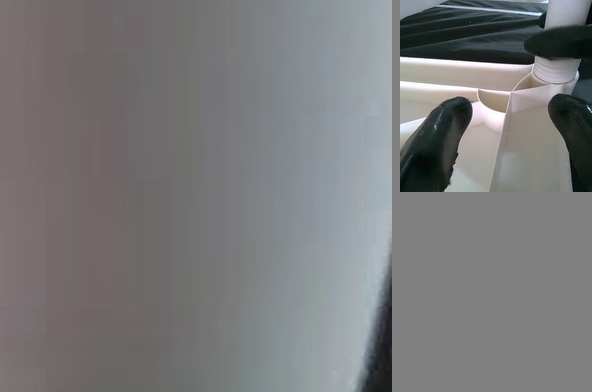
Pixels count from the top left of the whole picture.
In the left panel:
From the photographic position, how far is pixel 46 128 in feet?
0.177

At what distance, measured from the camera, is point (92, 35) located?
51mm

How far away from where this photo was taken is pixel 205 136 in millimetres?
56

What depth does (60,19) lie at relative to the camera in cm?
5.0

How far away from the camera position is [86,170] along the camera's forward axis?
0.183 feet

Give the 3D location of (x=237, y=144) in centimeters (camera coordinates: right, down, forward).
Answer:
(0.3, -0.4, 5.8)

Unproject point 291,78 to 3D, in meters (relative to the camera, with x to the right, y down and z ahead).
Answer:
(0.007, -0.008, 0.057)

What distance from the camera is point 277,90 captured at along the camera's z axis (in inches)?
2.24

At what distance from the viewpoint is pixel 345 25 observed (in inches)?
2.26

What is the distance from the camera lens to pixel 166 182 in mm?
57

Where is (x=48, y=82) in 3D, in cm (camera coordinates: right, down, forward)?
(-1.0, -0.7, 5.2)

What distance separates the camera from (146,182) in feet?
0.187
